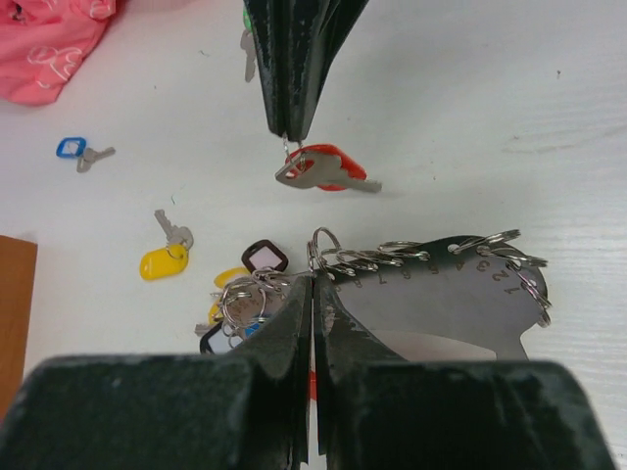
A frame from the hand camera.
Turn the image upside down: which of the red tag at (325,149) or the yellow-tagged key at (167,261) would now appear lower?
a. the red tag
b. the yellow-tagged key
a.
A bar sliding in from the right side of the image would reach which one last, the yellow-tagged key at (167,261) or the red tag at (325,149)?
a. the yellow-tagged key
b. the red tag
a.
A box must be placed so both the yellow-tagged key at (167,261) and the red tag at (325,149) are to its left in the image. Which one should it sit just beside, the yellow-tagged key at (167,261) or the red tag at (325,149)?
a. the red tag
b. the yellow-tagged key
a.
If an ultrasonic sensor beside the lens pinged both, which echo would return first: the red tag at (325,149) or the yellow-tagged key at (167,261)?
a. the red tag
b. the yellow-tagged key
a.
